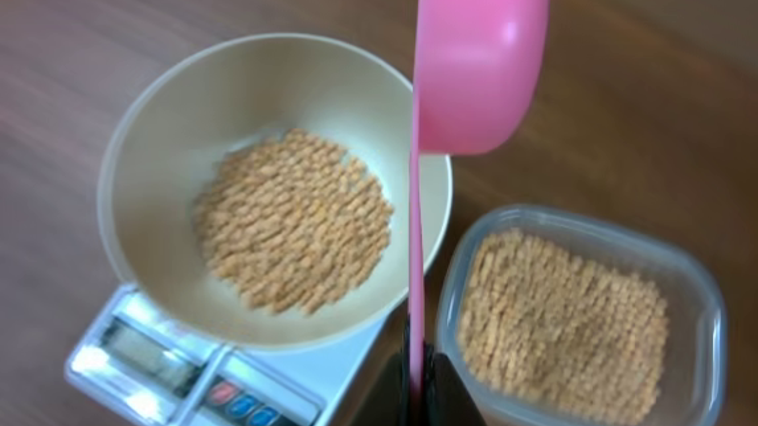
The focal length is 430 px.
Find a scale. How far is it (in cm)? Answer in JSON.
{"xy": [225, 398], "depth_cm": 25.4}
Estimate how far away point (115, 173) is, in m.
0.207
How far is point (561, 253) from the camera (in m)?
0.278
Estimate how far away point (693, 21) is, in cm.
39.1
